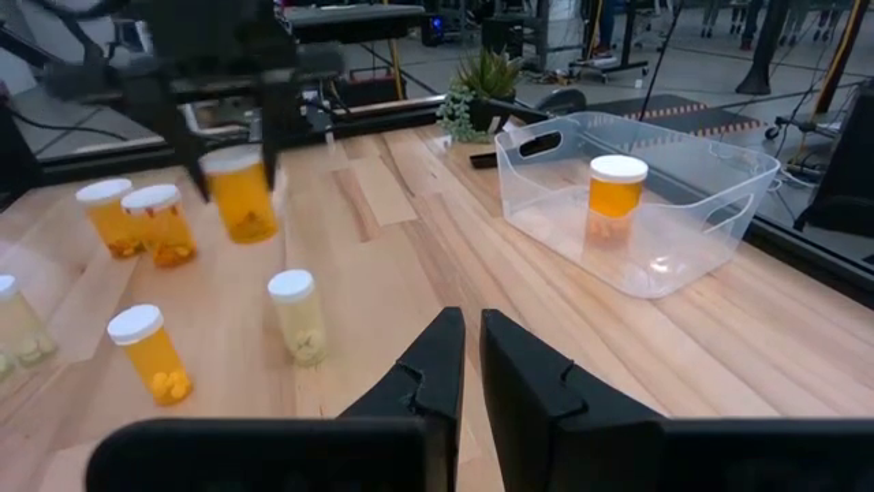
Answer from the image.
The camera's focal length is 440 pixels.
1. Suppose the fingertips of the gripper sit at the origin. Along the camera axes, x right, y down, z forward, where is the small pale bottle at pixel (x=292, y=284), in mm?
(-98, 4, 165)
